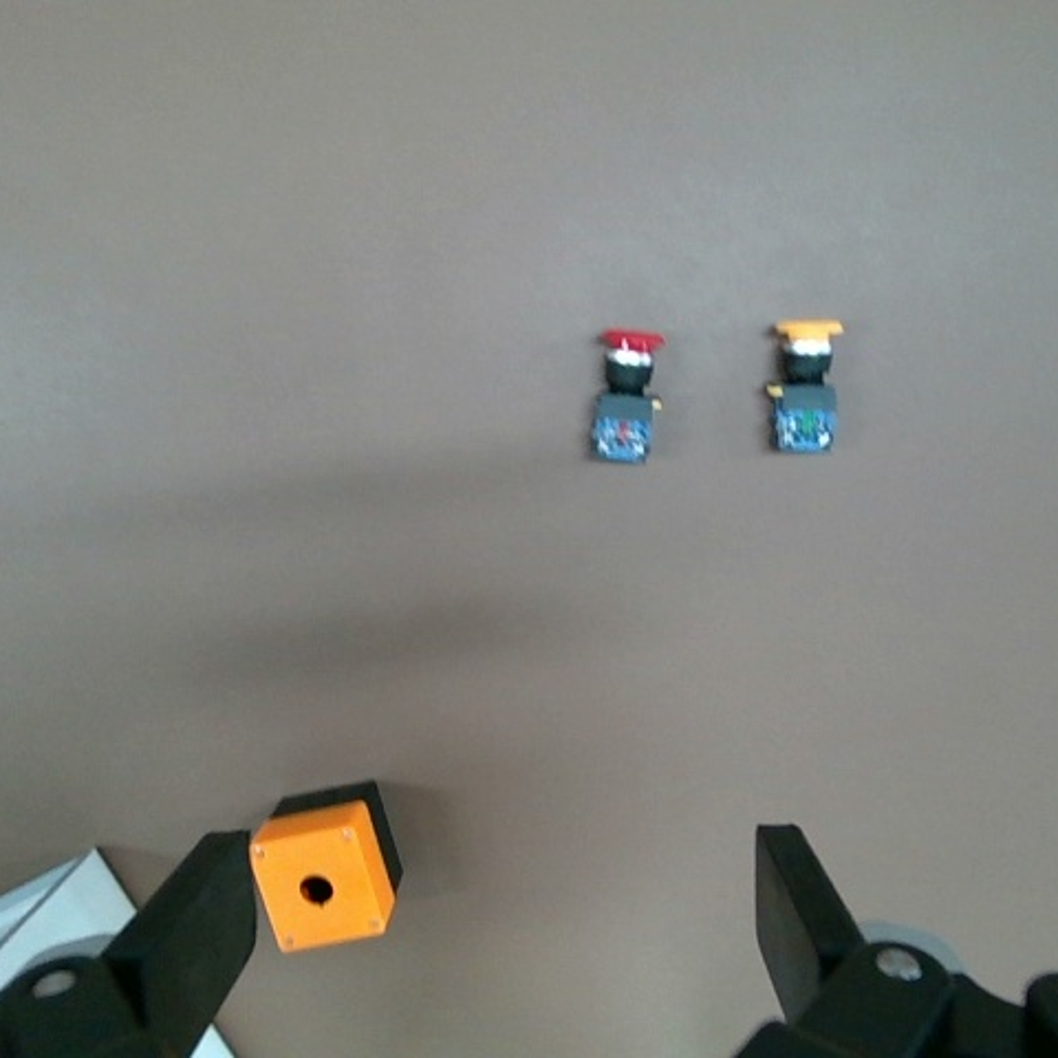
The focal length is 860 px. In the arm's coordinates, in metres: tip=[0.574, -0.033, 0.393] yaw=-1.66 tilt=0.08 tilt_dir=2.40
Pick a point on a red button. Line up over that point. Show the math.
Red button: pixel (627, 397)
Going straight down, the gripper lands at: (567, 514)
Gap right in the picture ~ 0.037 m
Gap up in the picture ~ 0.075 m
Picture right, in the arm's axes = (cos(yaw), sin(yaw)) = (cos(-1.66), sin(-1.66)) = (-0.089, -0.996)
Picture up, in the arm's axes = (-sin(yaw), cos(yaw)) = (0.996, -0.089)
Move = gap right * picture right + gap up * picture up = 0.037 * (-0.089, -0.996) + 0.075 * (0.996, -0.089) = (0.071, -0.044) m
Goal = tip + move = (0.574, -0.033) + (0.071, -0.044) = (0.645, -0.077) m
Length of the move = sqrt(0.071**2 + (-0.044)**2) = 0.084 m
Already lined up (within 0.02 m)? 0.084 >= 0.02, so no
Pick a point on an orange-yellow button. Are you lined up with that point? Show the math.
Orange-yellow button: pixel (803, 391)
Going straight down, the gripper lands at: (567, 514)
Gap right in the picture ~ 0.142 m
Gap up in the picture ~ 0.078 m
Picture right, in the arm's axes = (cos(yaw), sin(yaw)) = (cos(-1.66), sin(-1.66)) = (-0.089, -0.996)
Picture up, in the arm's axes = (-sin(yaw), cos(yaw)) = (0.996, -0.089)
Move = gap right * picture right + gap up * picture up = 0.142 * (-0.089, -0.996) + 0.078 * (0.996, -0.089) = (0.065, -0.148) m
Goal = tip + move = (0.574, -0.033) + (0.065, -0.148) = (0.639, -0.181) m
Length of the move = sqrt(0.065**2 + (-0.148)**2) = 0.162 m
Lined up (within 0.02 m)? 0.162 >= 0.02, so no
